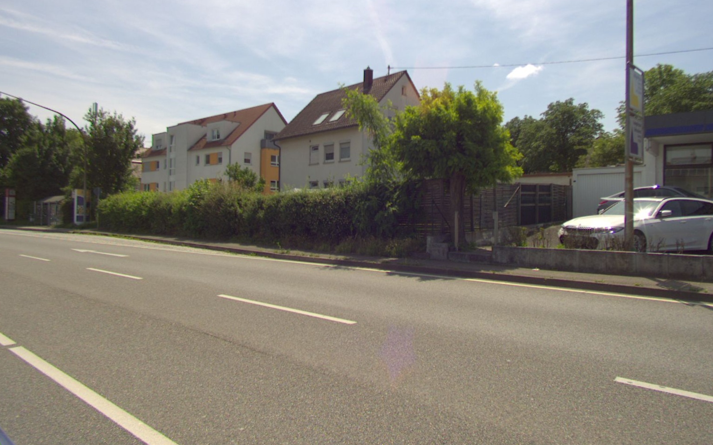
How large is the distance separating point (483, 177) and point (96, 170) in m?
35.2

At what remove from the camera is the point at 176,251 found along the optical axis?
17539 mm

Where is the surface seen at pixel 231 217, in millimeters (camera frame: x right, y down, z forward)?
(-5006, -219, 18697)

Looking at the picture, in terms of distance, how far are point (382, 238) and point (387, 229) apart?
452mm

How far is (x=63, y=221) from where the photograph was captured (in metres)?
39.8

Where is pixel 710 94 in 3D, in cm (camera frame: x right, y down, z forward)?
(2732, -957, 3537)

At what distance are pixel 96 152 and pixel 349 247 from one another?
105ft

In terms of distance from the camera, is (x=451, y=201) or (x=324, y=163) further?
(x=324, y=163)

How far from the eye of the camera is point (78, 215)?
37635 mm

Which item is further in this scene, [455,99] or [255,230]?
[255,230]

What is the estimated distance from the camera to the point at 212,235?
20.3m

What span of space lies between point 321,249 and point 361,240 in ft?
4.29

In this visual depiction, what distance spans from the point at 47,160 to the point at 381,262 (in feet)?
152

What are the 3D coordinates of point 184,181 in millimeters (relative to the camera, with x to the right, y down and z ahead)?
(-20293, -4677, 54767)

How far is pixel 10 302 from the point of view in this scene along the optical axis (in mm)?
7727

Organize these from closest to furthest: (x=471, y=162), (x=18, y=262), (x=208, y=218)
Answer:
(x=471, y=162)
(x=18, y=262)
(x=208, y=218)

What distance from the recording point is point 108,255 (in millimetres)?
15690

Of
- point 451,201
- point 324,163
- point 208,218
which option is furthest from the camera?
point 324,163

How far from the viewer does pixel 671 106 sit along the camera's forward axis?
35668 mm

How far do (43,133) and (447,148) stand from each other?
4942cm

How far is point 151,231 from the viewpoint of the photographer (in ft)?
89.5

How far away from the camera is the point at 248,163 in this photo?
52982mm

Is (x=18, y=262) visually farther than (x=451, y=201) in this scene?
Yes
